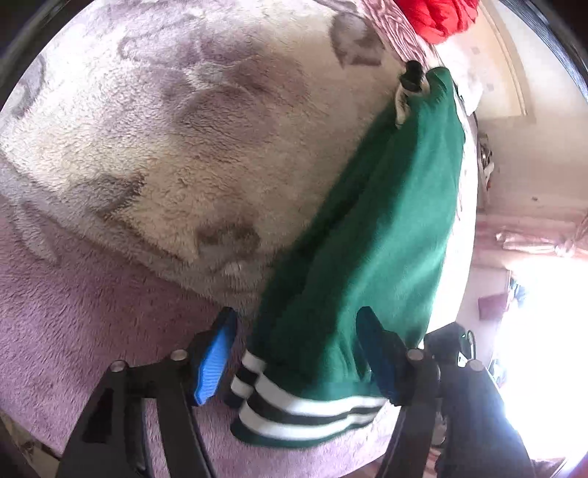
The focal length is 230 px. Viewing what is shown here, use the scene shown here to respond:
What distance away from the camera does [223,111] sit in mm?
129

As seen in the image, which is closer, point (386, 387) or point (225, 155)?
point (386, 387)

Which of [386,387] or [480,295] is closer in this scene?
[386,387]

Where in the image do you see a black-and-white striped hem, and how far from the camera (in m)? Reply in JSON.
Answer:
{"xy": [305, 411], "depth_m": 0.099}

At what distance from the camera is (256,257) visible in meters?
0.155

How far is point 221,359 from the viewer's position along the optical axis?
8.7cm

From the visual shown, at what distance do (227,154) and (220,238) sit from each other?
2.20 inches

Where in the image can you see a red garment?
(441,14)

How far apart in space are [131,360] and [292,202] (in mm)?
161

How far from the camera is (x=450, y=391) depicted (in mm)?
54

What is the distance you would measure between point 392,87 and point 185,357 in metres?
0.411

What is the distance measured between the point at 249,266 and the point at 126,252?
0.082 meters

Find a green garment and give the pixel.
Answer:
(382, 235)

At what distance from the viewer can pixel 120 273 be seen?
0.331ft

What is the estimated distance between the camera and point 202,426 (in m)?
0.132

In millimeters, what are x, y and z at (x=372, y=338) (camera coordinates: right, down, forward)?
(34, 38, 89)

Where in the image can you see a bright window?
(533, 331)

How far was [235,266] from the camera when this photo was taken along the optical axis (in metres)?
0.146

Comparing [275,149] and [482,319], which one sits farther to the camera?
[482,319]

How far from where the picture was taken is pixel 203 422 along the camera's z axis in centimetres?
13.3

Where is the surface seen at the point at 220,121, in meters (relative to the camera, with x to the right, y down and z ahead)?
(-0.050, -0.087, 0.129)
